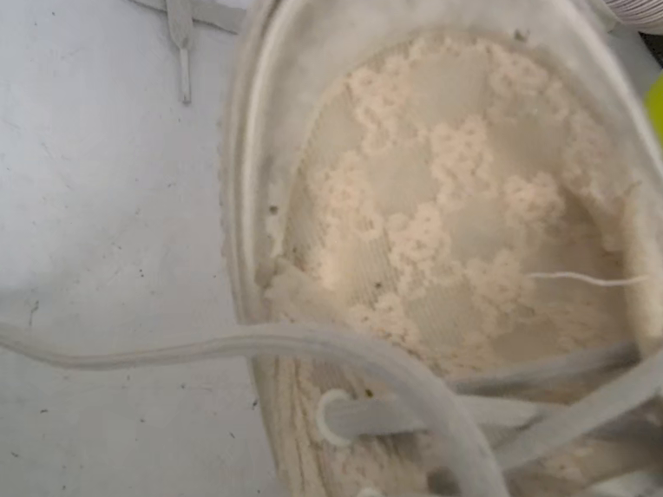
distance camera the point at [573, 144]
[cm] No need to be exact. Roughly 12 centimeters
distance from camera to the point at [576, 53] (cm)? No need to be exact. Roughly 12 centimeters
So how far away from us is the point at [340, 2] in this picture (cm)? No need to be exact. Roughly 11 centimeters
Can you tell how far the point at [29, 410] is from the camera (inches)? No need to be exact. Roughly 5 inches
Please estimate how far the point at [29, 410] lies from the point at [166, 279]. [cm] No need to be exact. Roughly 5 centimeters
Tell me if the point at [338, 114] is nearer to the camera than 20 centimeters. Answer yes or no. Yes
